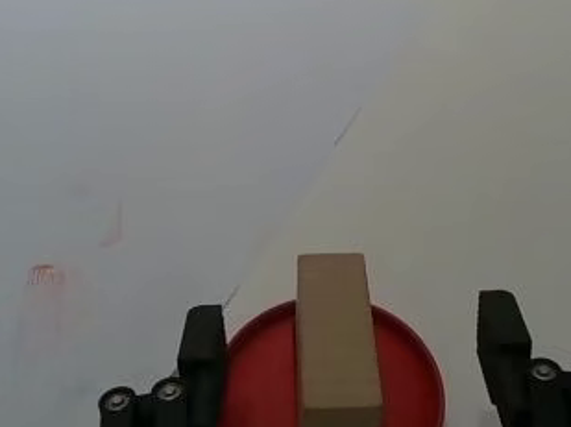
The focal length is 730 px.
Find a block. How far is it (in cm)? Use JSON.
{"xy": [340, 396], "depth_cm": 15.5}
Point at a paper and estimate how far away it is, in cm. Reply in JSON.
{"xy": [48, 174], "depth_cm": 27.7}
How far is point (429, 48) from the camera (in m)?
0.354
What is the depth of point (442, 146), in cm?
30.2
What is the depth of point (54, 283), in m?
0.240
